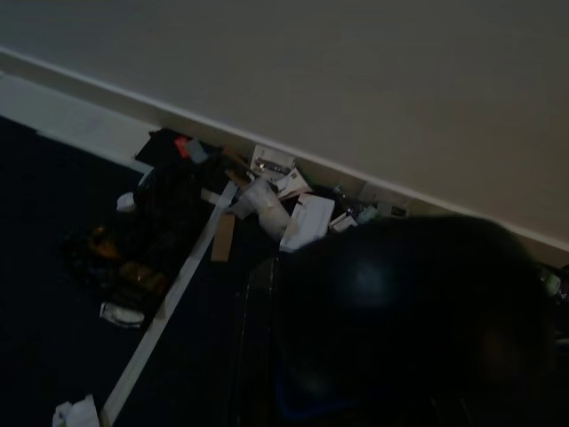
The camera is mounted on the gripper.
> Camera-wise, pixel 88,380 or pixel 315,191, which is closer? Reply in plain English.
Comparing how far pixel 88,380 and pixel 315,191 are from the camera, the nearer is pixel 88,380.
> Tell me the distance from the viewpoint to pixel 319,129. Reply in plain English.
The estimated depth of pixel 319,129 from the camera is 0.774 m.
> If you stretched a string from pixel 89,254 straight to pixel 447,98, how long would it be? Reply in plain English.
The distance of pixel 89,254 from pixel 447,98 is about 0.717 m.
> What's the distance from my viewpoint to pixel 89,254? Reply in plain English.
Measured from the camera, pixel 89,254 is 0.698 m away.
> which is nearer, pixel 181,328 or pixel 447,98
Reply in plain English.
Looking at pixel 181,328 and pixel 447,98, what sits nearer the lens is pixel 447,98.
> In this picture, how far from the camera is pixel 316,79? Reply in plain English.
From the lens, pixel 316,79 is about 0.673 m away.
